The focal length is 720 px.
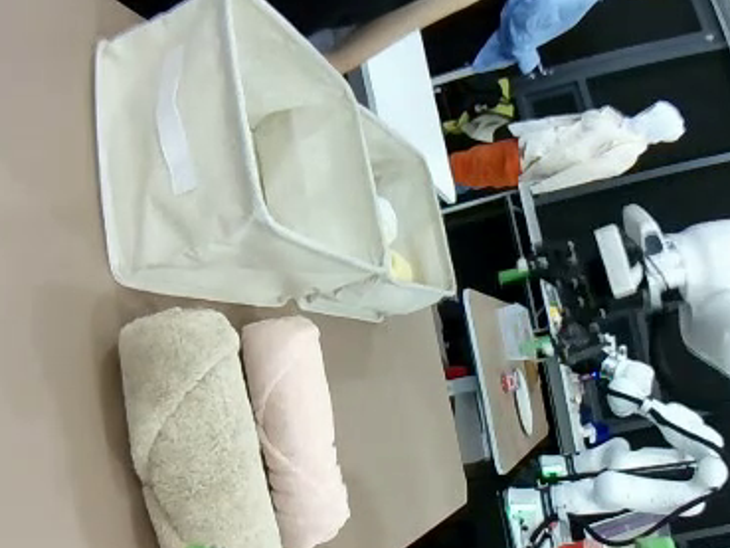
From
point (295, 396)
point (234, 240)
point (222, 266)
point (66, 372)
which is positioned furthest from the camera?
point (295, 396)

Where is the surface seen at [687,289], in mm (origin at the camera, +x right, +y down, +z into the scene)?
(395, 13, 824)

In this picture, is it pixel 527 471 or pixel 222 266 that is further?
pixel 527 471

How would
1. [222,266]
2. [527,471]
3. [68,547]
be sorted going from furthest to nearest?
[527,471]
[222,266]
[68,547]

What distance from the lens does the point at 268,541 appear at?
487mm

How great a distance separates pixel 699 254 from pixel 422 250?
39.8 cm

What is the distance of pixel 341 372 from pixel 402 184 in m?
0.33

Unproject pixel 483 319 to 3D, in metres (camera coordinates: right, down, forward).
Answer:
(0.384, 0.145, 2.312)

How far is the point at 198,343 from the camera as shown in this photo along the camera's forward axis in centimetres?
48.0

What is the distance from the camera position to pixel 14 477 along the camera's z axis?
0.39 metres

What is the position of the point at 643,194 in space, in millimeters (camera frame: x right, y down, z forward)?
(1650, -501, 4067)

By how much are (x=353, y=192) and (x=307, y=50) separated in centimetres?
16.4

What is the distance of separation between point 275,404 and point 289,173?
0.27 meters

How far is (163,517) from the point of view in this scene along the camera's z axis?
474 mm

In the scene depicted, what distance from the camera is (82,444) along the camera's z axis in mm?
450

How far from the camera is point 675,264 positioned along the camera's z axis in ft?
2.66

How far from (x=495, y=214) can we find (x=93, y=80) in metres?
3.96

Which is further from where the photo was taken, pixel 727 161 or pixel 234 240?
pixel 727 161

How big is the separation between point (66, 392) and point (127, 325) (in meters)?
0.07

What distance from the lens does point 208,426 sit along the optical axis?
47.2cm

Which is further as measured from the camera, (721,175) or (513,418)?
(721,175)

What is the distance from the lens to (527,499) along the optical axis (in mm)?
2128

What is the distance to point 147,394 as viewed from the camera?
0.47 metres
